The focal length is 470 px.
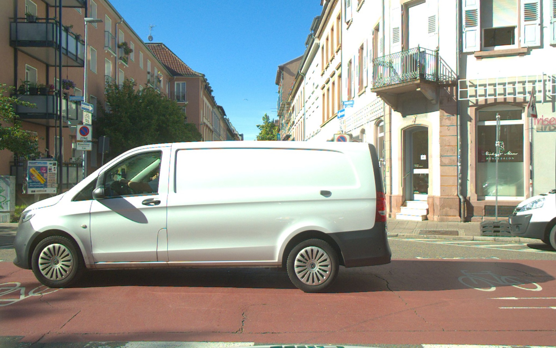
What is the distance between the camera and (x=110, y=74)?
32.5 metres

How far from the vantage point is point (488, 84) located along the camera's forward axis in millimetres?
14461

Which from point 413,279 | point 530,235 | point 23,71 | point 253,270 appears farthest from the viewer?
point 23,71

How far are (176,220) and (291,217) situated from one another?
150 cm

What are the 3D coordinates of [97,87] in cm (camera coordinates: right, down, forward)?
(-1170, -503, 2955)

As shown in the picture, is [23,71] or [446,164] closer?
[446,164]

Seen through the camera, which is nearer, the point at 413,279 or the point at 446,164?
the point at 413,279

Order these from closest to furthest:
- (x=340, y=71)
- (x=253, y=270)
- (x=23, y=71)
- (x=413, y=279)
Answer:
(x=253, y=270)
(x=413, y=279)
(x=23, y=71)
(x=340, y=71)

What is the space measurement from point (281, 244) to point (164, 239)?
1.52 m

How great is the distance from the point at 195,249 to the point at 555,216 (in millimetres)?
7339

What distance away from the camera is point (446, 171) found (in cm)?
1484

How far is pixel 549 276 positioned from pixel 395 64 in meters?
10.7

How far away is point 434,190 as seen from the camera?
49.8 ft

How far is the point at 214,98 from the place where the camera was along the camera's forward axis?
71.7 metres

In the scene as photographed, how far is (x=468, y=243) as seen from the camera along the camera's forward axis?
35.0ft

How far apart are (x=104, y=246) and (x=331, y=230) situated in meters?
3.01

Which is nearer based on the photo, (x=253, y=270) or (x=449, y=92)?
(x=253, y=270)

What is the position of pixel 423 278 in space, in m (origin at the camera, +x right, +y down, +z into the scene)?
(1.98, 1.43, 6.55)

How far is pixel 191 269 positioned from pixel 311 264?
5.23 ft

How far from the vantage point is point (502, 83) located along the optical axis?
14367mm

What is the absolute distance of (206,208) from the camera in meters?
6.02

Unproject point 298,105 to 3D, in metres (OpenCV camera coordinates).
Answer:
(1.83, -7.15, 53.81)

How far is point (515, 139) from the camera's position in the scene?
1909 cm
